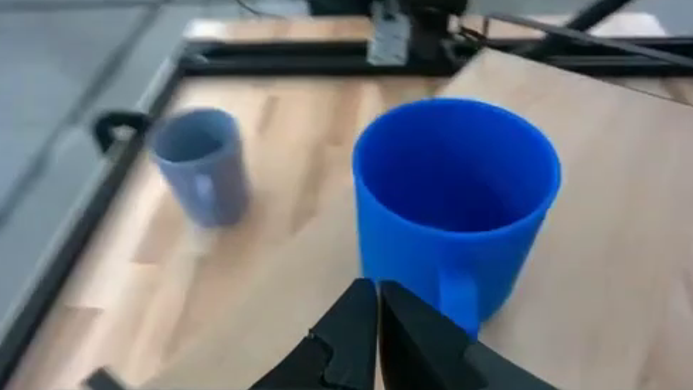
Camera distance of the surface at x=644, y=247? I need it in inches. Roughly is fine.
12
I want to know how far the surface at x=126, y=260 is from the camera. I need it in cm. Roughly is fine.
50
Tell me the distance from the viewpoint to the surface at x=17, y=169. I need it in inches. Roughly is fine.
90
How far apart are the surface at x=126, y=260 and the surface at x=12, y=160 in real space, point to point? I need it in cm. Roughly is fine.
239
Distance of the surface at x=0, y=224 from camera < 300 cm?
yes
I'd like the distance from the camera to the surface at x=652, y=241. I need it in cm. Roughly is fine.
31
